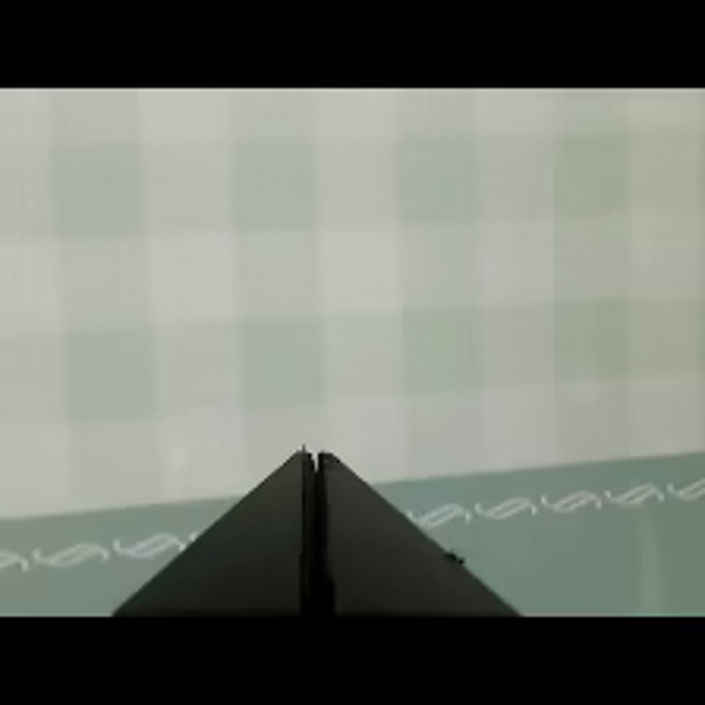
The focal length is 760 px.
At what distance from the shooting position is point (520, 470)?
1.237ft

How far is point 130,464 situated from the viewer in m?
0.34

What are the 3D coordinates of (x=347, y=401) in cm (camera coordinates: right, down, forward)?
(0.9, 1.7, 36.0)

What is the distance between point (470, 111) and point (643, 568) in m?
0.25

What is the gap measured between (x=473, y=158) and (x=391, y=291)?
0.08 metres

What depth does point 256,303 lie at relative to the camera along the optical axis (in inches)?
13.78

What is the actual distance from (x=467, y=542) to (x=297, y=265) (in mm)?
159

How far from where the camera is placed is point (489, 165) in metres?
0.36

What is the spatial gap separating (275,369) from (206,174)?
9.4 cm

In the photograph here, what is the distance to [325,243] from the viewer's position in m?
0.35

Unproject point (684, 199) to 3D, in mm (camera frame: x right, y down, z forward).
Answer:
(181, -84, 383)

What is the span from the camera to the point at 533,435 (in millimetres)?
377

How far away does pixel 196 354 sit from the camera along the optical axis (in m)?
0.35

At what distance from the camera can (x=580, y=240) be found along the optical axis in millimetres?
375

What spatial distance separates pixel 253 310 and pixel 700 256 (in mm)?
230

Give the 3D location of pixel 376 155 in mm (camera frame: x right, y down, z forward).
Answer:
(23, -99, 356)

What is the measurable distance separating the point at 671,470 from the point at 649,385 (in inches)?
1.83

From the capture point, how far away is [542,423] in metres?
0.38
